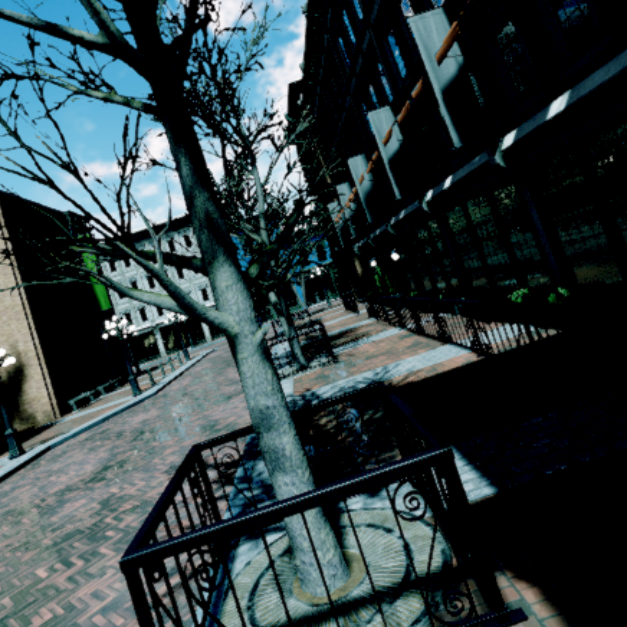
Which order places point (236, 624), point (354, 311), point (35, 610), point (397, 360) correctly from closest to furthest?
point (236, 624)
point (35, 610)
point (397, 360)
point (354, 311)

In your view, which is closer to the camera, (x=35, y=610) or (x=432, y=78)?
(x=35, y=610)

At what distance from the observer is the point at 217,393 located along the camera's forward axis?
15.1 metres

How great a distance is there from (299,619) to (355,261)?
2656 centimetres

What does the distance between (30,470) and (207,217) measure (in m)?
12.2

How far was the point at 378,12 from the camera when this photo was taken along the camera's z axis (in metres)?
12.6

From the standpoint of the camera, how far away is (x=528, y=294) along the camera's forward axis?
10.3 metres

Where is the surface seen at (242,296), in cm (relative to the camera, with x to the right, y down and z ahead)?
(-58, -14, 368)

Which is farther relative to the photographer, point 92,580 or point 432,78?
point 432,78

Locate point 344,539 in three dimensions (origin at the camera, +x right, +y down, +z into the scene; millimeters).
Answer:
(247, 1938, 4298)

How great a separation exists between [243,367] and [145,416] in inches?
508

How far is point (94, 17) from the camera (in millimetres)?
3165

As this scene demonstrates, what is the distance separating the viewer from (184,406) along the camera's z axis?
48.2 feet

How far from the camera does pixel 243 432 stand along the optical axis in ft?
15.7

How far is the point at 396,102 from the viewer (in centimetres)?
1389

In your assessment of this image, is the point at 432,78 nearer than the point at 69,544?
No

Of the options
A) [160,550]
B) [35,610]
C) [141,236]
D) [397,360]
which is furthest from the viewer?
[141,236]

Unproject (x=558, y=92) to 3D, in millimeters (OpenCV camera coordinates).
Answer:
(3884, -3528, 7197)

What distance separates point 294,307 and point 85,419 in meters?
30.8

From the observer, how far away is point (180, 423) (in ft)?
40.4

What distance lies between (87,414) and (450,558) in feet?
64.4

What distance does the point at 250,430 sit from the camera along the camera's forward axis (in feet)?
15.7

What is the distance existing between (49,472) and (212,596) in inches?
380
